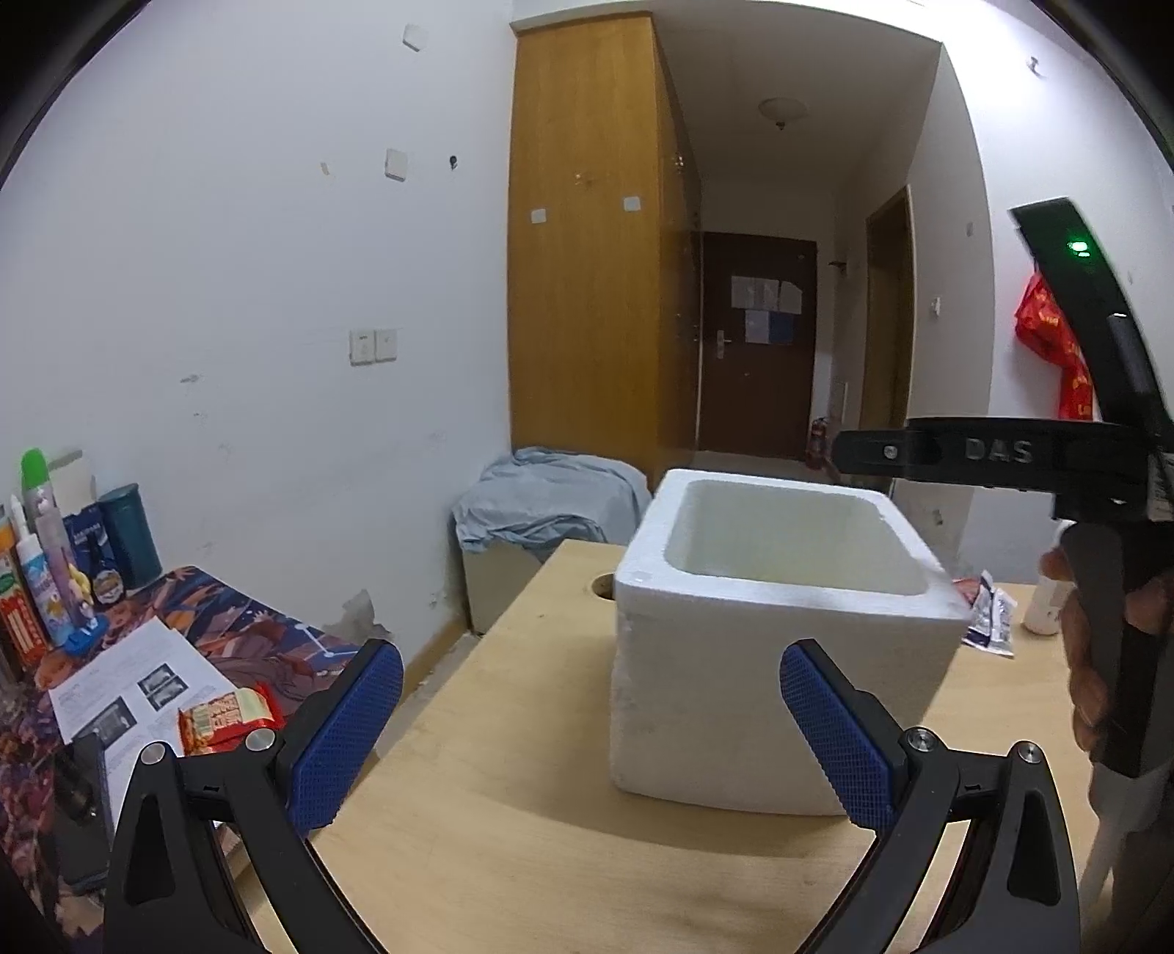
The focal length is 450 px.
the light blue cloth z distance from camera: 144.5 cm
